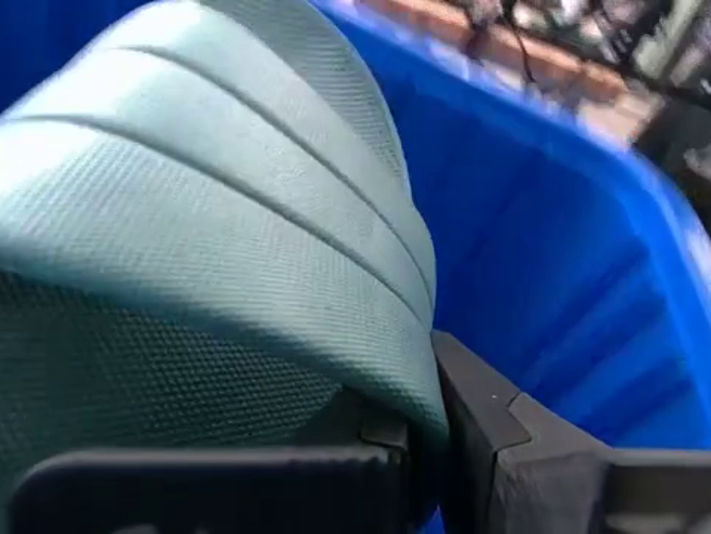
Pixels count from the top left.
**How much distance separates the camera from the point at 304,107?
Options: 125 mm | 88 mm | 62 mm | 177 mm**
88 mm

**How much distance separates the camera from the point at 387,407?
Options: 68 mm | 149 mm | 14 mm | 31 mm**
68 mm

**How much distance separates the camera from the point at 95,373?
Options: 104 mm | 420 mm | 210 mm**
104 mm

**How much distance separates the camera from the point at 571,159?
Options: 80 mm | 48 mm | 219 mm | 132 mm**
219 mm

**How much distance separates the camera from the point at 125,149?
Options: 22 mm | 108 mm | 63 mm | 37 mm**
63 mm

